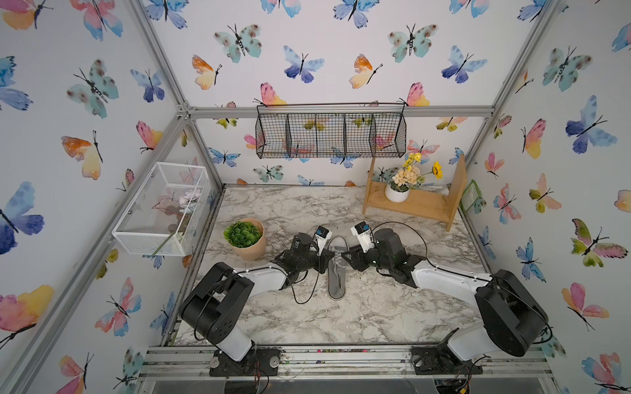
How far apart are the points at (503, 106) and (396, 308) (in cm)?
84.0
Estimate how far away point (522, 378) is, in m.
0.735
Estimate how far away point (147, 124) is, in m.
0.797
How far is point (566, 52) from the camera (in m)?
0.686
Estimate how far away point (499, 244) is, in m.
1.005
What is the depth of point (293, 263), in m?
0.727
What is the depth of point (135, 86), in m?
0.750
